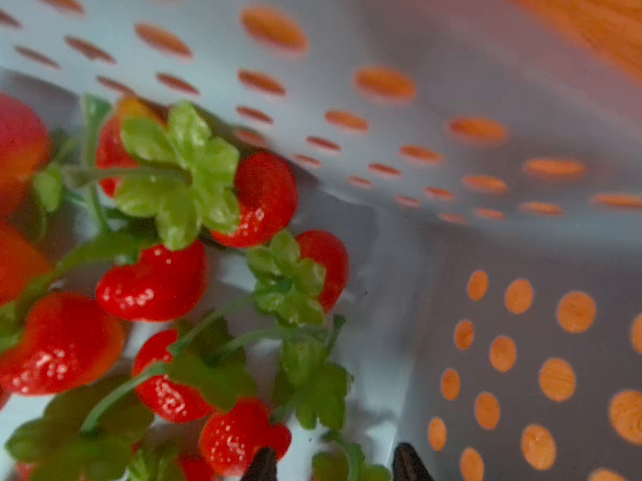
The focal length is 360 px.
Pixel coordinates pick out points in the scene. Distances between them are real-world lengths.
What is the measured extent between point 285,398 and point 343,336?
2.6 cm

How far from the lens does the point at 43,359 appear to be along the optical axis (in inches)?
3.37

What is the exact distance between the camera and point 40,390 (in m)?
0.088

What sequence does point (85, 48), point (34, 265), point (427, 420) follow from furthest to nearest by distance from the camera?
point (427, 420), point (34, 265), point (85, 48)

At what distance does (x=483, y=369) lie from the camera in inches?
3.71

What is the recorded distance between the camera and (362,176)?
3.56 inches

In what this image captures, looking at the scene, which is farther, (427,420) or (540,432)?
(427,420)

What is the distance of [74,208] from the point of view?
0.321 feet

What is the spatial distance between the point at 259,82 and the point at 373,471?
4.31 inches

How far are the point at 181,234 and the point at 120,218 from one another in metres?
0.017

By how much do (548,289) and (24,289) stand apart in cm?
12.2

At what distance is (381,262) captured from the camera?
0.391 feet

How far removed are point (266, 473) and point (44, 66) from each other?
0.098 m

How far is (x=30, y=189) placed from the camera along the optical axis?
0.301ft

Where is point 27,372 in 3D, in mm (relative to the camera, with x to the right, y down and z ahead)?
(-67, 29, 85)

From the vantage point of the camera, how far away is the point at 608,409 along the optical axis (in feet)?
0.210

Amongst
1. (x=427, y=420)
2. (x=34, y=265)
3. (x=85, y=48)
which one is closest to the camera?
(x=85, y=48)

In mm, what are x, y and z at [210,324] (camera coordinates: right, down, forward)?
(-31, 22, 103)

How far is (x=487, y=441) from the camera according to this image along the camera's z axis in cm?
8.7

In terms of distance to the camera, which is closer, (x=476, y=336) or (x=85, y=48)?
(x=85, y=48)

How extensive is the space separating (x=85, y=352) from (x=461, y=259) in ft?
0.352

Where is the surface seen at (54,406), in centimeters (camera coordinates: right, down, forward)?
(-6.6, 3.9, 9.1)
